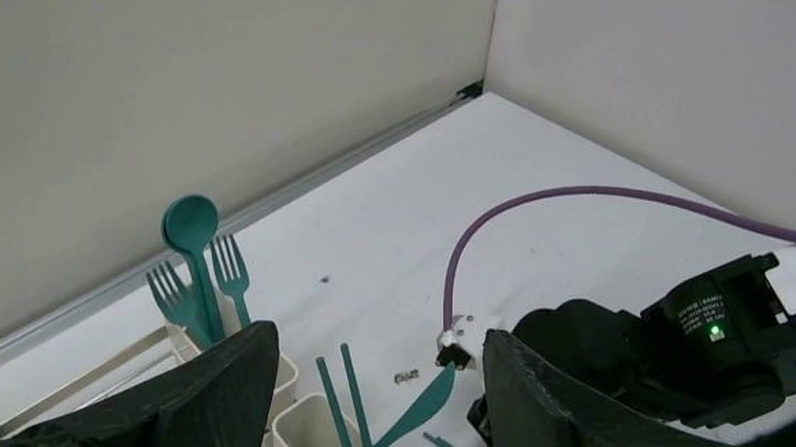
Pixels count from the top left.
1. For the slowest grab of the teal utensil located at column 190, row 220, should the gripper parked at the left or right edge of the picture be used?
right
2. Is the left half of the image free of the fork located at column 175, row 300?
no
